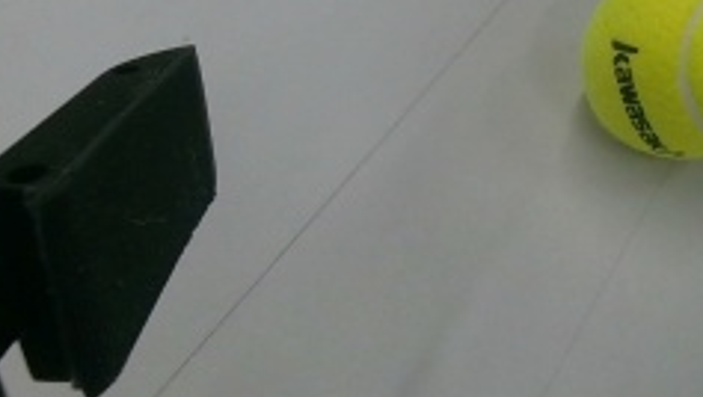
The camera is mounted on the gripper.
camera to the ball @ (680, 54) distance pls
17.9 centimetres.
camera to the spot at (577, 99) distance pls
24.0 centimetres.
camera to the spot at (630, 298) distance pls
20.3 centimetres.
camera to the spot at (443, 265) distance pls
21.2 centimetres.
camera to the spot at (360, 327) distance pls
20.5 centimetres.
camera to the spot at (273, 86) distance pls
24.9 centimetres.
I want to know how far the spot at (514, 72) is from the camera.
24.8 centimetres.
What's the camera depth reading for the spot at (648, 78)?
18.5 centimetres.
